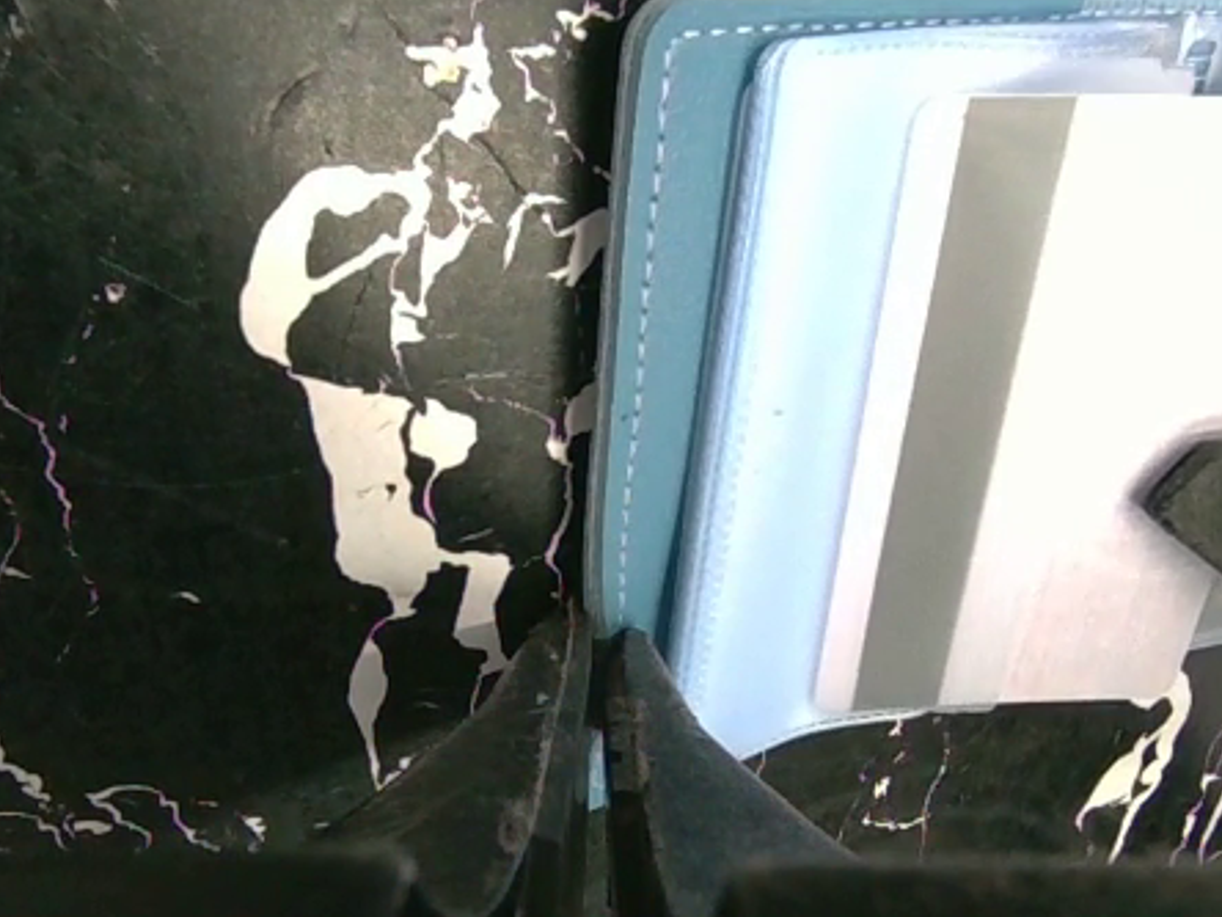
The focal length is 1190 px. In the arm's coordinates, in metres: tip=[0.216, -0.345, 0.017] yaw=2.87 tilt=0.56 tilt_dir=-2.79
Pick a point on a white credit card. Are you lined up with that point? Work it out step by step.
White credit card: at (1116, 218)
Where the gripper would land: (583, 636)
Error right in the picture ~ 0.058 m
Error up in the picture ~ 0.052 m
Picture right, in the arm's axes = (cos(yaw), sin(yaw)) = (cos(2.87), sin(2.87)) = (-0.963, 0.268)
Picture up, in the arm's axes = (-sin(yaw), cos(yaw)) = (-0.268, -0.963)
Move = error right * picture right + error up * picture up = 0.058 * (-0.963, 0.268) + 0.052 * (-0.268, -0.963) = (-0.070, -0.035) m
Target = tip + move = (0.216, -0.345) + (-0.070, -0.035) = (0.146, -0.380) m
Length of the move = sqrt((-0.070)**2 + (-0.035)**2) = 0.078 m
Lined up (within 0.02 m)? 0.078 >= 0.02, so no
